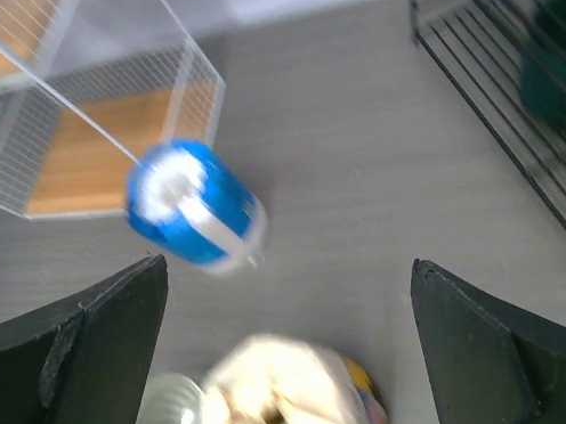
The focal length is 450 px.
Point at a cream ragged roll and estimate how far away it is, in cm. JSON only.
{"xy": [293, 416], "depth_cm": 29.9}
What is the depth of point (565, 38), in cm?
37.2
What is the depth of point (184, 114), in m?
0.62
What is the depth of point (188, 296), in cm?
50.6
